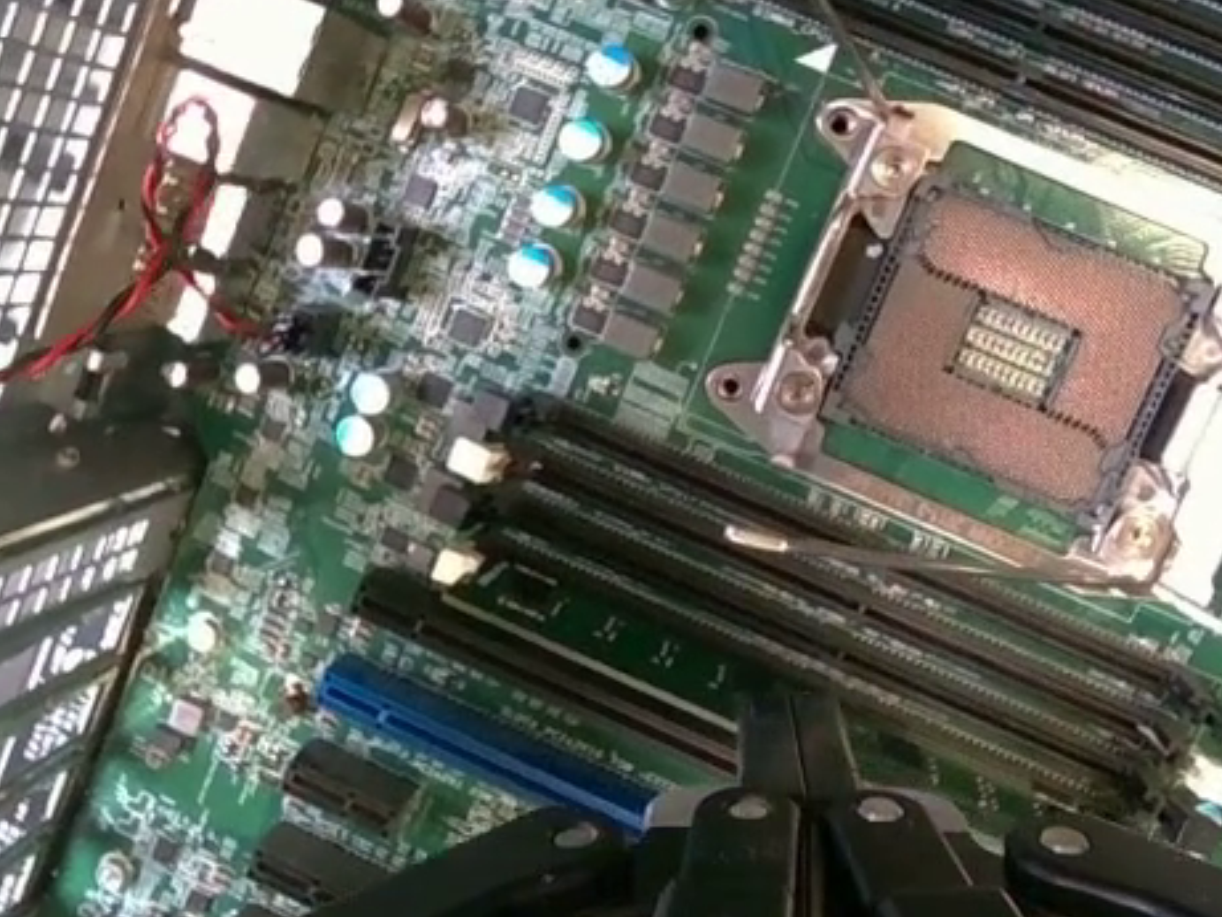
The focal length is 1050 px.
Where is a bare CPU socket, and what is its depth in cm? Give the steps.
Position in the image: (1024, 324)
Endpoints: (869, 290), (1156, 408)
Span in the image = sqrt((1156 - 869)^2 + (408 - 290)^2) = 310 px
True span ≈ 5.9 cm
Distance from the camera = focal length * true span / span in the image = 1050 * 5.9 / 310 = 20.0 cm
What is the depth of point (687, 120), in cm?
20.6
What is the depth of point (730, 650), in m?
0.205
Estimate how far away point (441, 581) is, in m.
0.195
